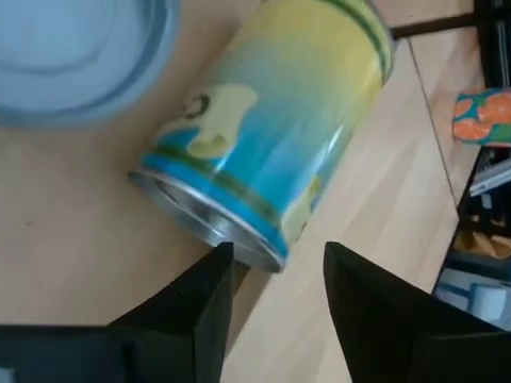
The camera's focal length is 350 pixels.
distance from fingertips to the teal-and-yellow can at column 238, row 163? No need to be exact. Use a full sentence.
The teal-and-yellow can at column 238, row 163 is located 3 cm from the end effector's fingertips.

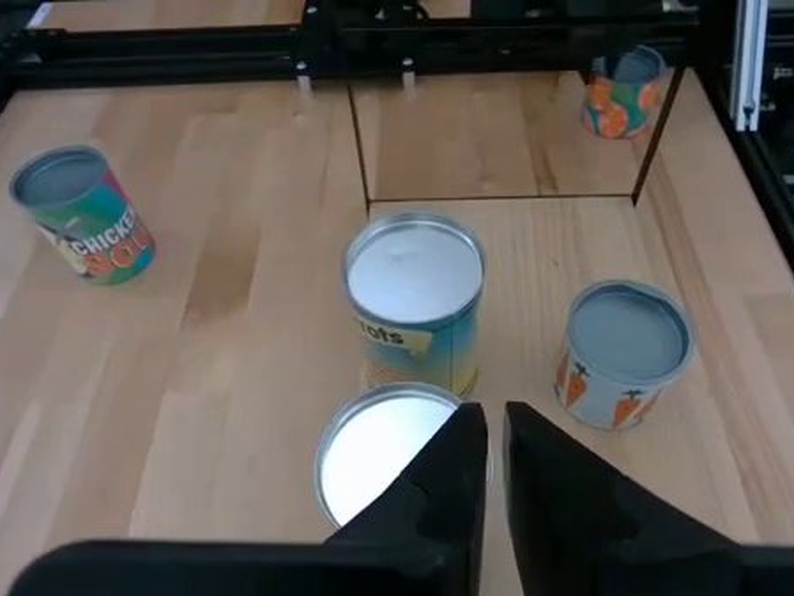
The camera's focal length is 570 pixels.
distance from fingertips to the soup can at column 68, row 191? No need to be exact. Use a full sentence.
The soup can at column 68, row 191 is located 42 cm from the end effector's fingertips.

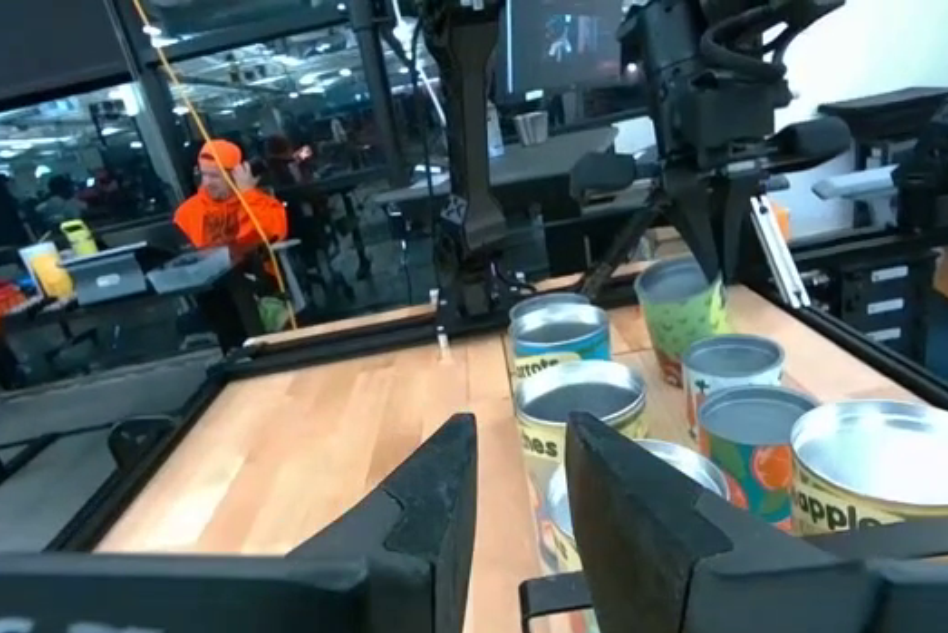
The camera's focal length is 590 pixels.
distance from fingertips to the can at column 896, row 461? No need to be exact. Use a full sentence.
The can at column 896, row 461 is located 18 cm from the end effector's fingertips.

